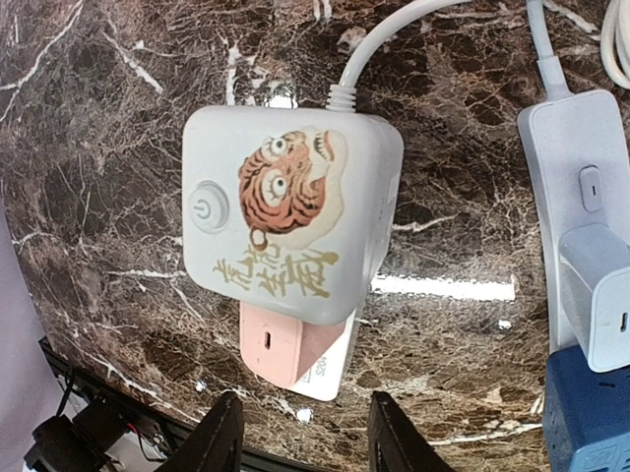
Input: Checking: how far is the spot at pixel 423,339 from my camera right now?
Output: Roughly 18.2 cm
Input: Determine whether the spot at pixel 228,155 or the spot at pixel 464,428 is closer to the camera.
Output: The spot at pixel 228,155
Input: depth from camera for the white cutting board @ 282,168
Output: Not in the image
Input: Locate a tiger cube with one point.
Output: 285,226
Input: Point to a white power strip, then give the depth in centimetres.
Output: 330,369, 17.4 cm
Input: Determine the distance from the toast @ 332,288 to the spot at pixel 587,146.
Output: No toast in view
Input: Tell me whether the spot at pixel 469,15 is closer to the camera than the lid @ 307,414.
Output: No lid visible
